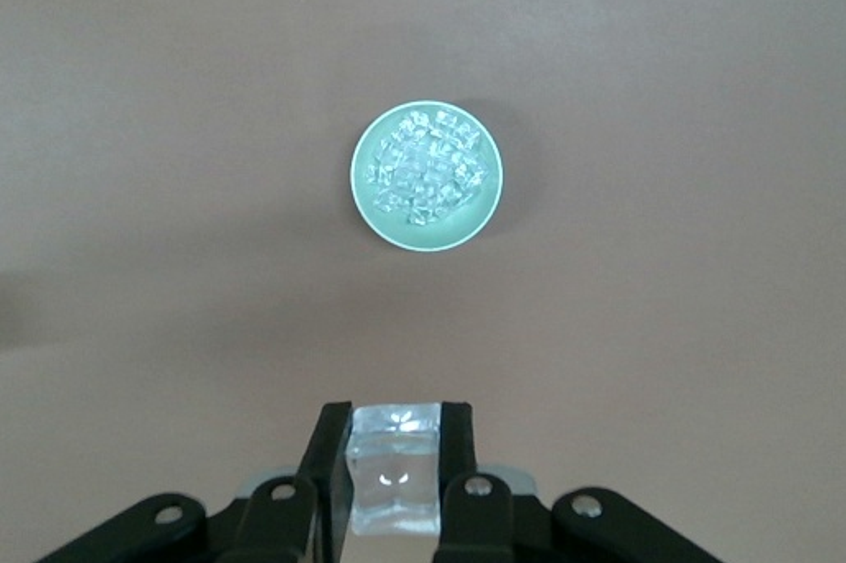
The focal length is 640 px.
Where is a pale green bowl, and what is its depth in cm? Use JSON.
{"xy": [450, 232], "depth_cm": 59.2}
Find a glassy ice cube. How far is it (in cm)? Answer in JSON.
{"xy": [395, 440], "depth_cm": 14.1}
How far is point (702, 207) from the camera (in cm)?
61.4
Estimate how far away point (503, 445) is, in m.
0.666
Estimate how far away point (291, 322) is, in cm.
64.8
